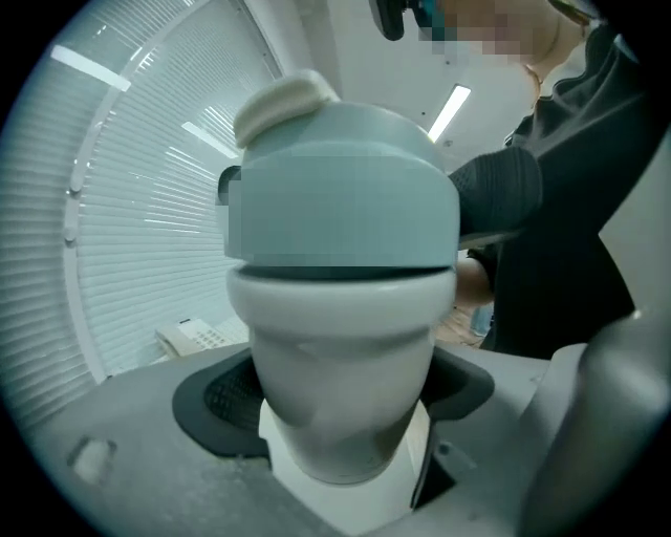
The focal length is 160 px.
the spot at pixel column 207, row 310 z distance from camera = 19.3 inches
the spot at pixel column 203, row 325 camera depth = 15.1 inches
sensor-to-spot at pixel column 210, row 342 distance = 13.3 inches
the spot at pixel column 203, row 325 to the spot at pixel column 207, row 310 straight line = 5.4 inches
